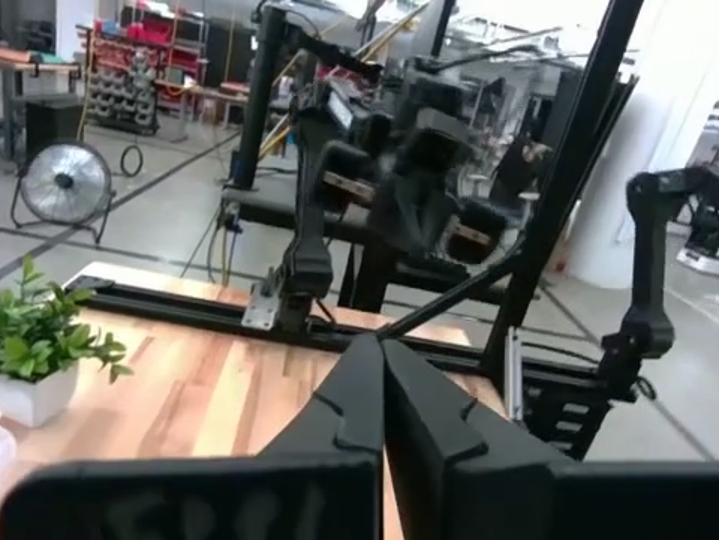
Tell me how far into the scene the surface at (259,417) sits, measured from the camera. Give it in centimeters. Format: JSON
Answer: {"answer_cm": 58.0}
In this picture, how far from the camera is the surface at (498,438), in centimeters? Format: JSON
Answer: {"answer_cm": 6.4}
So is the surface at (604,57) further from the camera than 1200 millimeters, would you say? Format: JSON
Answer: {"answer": false}
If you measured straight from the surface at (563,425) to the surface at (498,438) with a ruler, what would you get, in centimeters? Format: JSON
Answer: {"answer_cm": 89.0}
